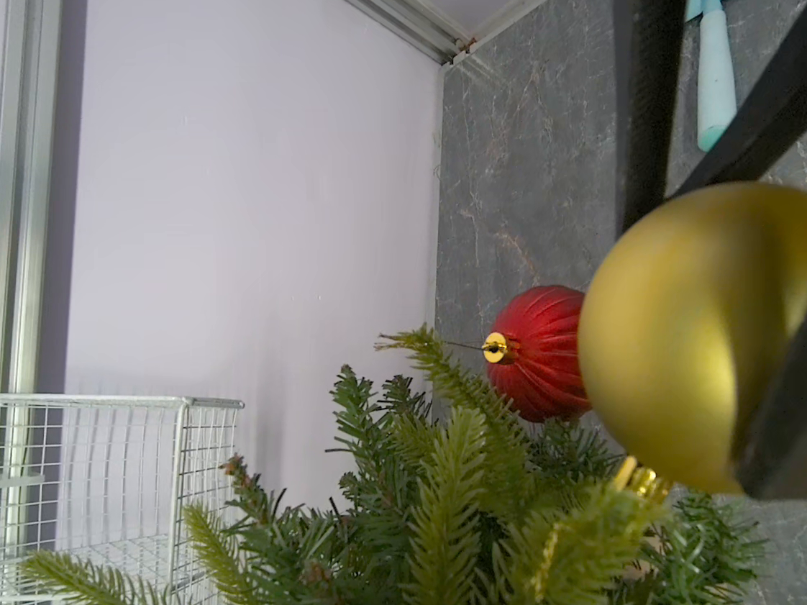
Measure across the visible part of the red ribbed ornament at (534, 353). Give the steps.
Real span ≈ 5.3 cm
Edge pixels: (531, 288), (539, 421)
Apparent span = √((539 − 531)² + (421 − 288)²) = 133 px
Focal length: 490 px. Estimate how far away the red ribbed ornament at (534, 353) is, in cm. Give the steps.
Depth = focal length × real span ÷ apparent span = 490 × 5.3 ÷ 133 = 19.5 cm
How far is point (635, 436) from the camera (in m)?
0.090
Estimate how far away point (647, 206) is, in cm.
9.8
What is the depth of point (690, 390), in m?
0.078
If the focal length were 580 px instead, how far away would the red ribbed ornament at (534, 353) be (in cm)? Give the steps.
Depth = focal length × real span ÷ apparent span = 580 × 5.3 ÷ 133 = 23.1 cm
